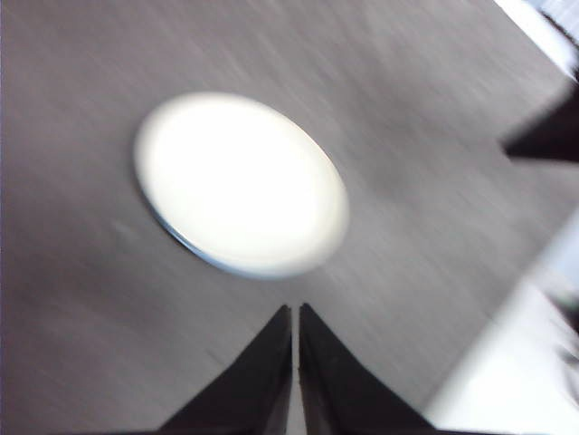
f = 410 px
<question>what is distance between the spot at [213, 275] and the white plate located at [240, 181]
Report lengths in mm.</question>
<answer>Straight line: 110 millimeters.</answer>
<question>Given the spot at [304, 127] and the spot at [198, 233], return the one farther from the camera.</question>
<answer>The spot at [304, 127] lies farther out.</answer>
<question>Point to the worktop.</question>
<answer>[434, 181]</answer>
